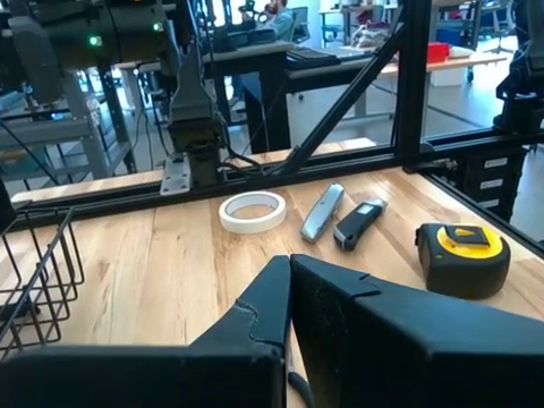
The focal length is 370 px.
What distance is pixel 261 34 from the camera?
3.739ft

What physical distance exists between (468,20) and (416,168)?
12.411 ft

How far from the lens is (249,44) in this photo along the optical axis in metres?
1.127

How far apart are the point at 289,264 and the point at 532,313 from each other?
34.4cm

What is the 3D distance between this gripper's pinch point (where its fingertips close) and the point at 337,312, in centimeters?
3.9

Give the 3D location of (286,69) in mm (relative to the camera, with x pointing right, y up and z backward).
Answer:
(40, 394, -1080)

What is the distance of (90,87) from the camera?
190.6 centimetres

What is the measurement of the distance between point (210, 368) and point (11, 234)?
0.675 m

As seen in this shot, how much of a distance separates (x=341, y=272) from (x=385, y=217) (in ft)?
1.471

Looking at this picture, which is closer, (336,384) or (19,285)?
(336,384)

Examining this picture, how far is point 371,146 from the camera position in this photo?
0.706 m

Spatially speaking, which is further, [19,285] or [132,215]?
[132,215]

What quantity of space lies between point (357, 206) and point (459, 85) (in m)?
3.965

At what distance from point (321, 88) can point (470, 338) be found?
1137mm

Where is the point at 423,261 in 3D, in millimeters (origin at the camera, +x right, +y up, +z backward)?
(159, -60, -390)

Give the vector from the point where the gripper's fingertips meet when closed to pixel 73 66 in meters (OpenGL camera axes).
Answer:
(-0.194, 0.150, -0.229)

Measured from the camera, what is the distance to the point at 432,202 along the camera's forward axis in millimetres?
534

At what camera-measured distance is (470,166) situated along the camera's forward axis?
2.185 ft

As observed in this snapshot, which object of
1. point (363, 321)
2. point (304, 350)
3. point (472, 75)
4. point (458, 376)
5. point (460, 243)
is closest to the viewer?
point (458, 376)

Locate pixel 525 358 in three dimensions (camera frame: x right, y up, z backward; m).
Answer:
(0.024, -0.015, -0.035)

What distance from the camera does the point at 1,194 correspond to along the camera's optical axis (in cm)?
32.6

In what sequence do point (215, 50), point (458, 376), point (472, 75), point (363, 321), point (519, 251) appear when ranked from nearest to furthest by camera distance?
point (458, 376) < point (363, 321) < point (519, 251) < point (215, 50) < point (472, 75)

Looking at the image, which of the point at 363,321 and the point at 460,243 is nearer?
the point at 363,321

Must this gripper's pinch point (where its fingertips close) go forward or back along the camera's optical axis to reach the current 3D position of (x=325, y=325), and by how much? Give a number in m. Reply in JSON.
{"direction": "back", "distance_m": 0.033}

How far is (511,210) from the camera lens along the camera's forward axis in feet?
2.383

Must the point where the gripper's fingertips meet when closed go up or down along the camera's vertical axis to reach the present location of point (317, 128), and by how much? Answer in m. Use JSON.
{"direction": "up", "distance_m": 0.144}

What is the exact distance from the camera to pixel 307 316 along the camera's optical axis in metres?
0.089
